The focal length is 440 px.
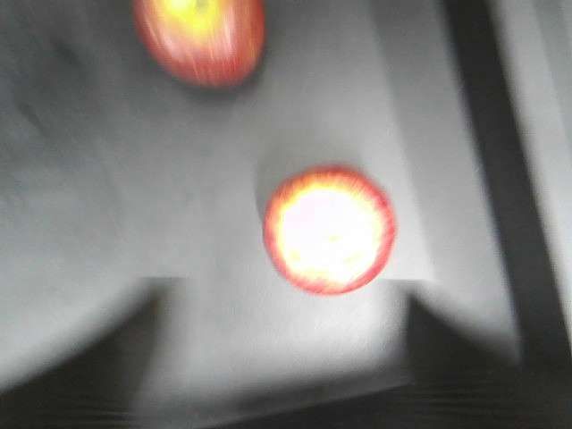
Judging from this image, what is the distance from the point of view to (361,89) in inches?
11.43

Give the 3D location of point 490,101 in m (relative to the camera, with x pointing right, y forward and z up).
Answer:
(0.122, 0.270, 0.060)

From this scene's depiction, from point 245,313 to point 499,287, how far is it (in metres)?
0.170

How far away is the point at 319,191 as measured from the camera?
0.224 meters

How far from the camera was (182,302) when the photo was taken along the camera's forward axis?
1.003 feet

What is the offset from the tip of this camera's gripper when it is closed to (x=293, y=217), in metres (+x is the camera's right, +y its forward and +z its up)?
(0.002, 0.106, 0.021)

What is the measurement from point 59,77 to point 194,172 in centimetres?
11.2

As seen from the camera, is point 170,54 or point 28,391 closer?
point 28,391

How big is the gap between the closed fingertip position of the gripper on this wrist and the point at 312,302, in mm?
185

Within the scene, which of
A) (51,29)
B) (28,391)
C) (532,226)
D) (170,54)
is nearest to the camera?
(28,391)

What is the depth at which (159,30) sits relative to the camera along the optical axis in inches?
8.99

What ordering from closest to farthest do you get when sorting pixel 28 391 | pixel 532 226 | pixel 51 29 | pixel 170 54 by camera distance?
pixel 28 391, pixel 170 54, pixel 532 226, pixel 51 29

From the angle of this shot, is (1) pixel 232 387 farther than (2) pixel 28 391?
Yes

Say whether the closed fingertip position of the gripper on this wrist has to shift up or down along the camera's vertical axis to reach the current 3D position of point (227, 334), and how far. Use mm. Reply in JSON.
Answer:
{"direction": "down", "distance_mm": 63}

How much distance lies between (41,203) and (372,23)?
0.839 feet

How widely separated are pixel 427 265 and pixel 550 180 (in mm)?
90

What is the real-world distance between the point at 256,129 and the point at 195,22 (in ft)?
0.284

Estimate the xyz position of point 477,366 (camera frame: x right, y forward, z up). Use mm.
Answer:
(39, 93, -35)

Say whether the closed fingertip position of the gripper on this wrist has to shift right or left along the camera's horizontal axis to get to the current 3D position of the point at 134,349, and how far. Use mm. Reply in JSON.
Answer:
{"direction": "left", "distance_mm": 39}

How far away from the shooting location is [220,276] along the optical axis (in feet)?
0.999

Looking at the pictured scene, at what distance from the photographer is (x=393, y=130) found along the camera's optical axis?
29.1 cm

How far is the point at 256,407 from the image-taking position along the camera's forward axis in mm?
308

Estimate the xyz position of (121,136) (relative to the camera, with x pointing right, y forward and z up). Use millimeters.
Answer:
(-114, 302, 44)

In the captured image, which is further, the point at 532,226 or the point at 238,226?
the point at 238,226

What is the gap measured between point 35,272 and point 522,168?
1.075 feet

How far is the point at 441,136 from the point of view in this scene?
28.9 cm

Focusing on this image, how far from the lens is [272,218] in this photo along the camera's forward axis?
232 millimetres
